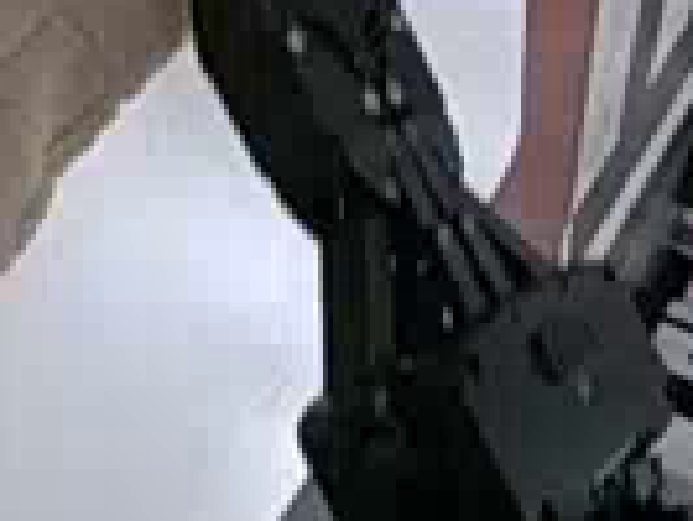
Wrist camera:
Does the camera see the spot at (570, 148) at a greater distance than the spot at (424, 513)? Yes.
Tell me the distance from the camera to the spot at (91, 169). (in cm) Use a full sentence. In this image, the depth of the spot at (91, 169) is roughly 41.4cm.
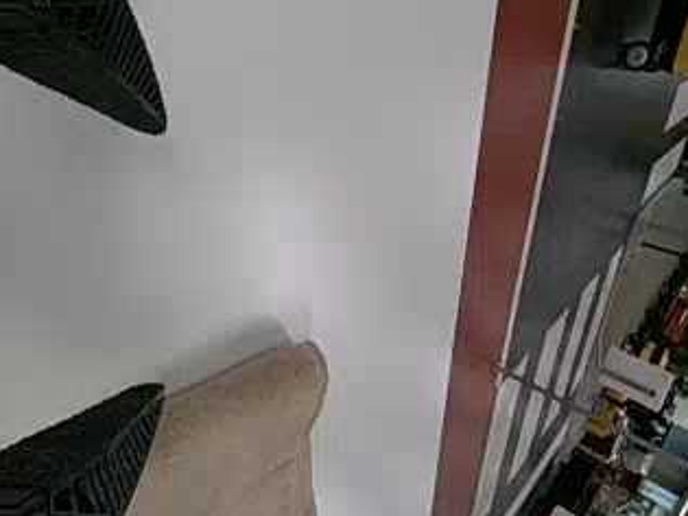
Does the camera see the spot at (167, 272) at a greater distance than the spot at (529, 86)? No.
Tell me the distance from the camera to the spot at (468, 55). (in cm) Use a full sentence. In this image, the depth of the spot at (468, 55) is roughly 43.5cm.
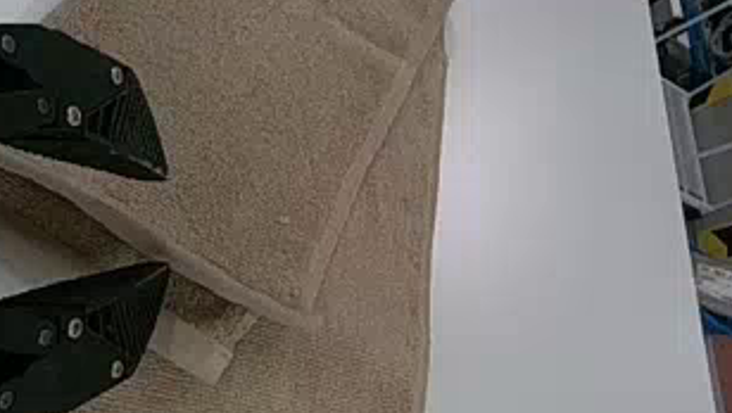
Does the camera see the spot at (718, 51) at a greater distance than the spot at (260, 345)? Yes.
Tell me the distance from the camera to the spot at (604, 169). (in cm) Use a full sentence. In this image, the depth of the spot at (604, 169) is roughly 42.3cm.
